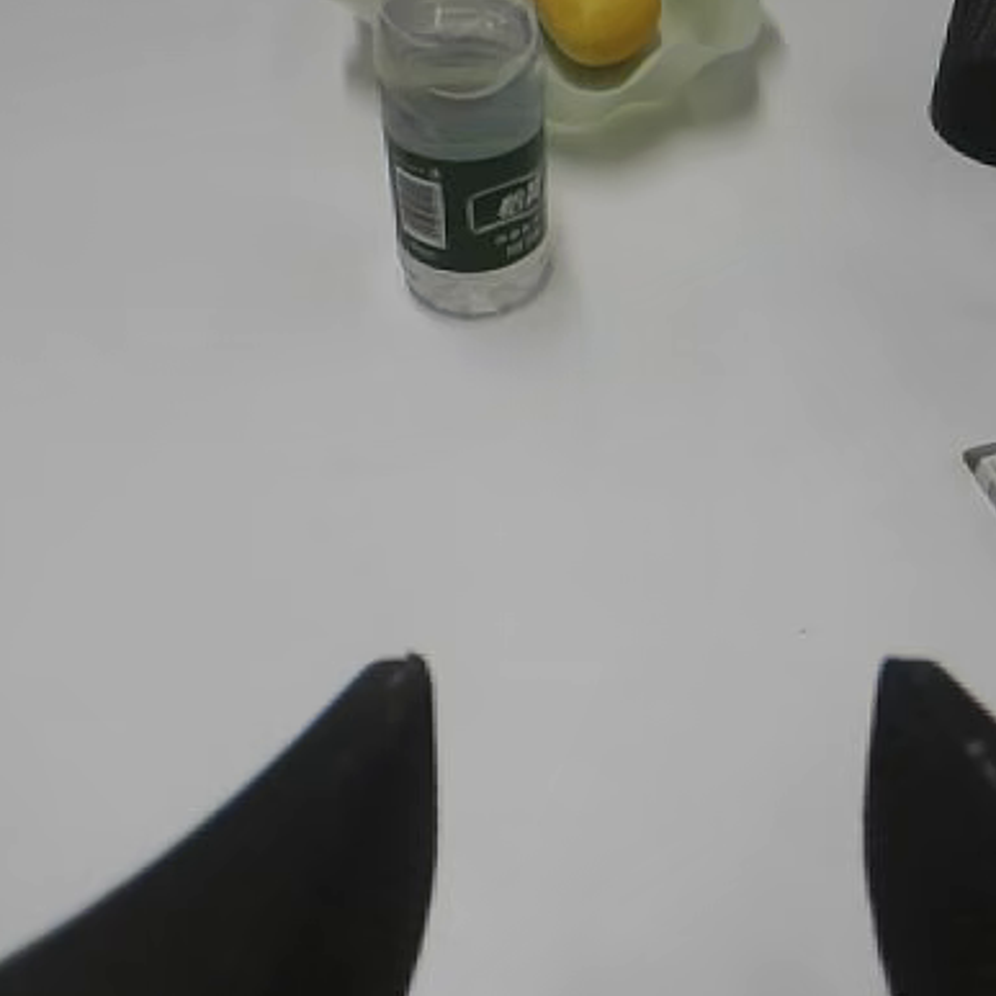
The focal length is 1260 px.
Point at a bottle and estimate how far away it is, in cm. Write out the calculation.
Pixel: (456, 32)
Edge pixels: (380, 85), (544, 64)
Size in pixels = sqrt((544 - 380)^2 + (85 - 64)^2) = 165 px
Physical size: about 5.5 cm
Depth = focal length * physical size / size in pixels = 1260 * 5.5 / 165 = 42.0 cm
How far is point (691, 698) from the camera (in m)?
0.382
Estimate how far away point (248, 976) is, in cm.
7.0
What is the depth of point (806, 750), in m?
0.371
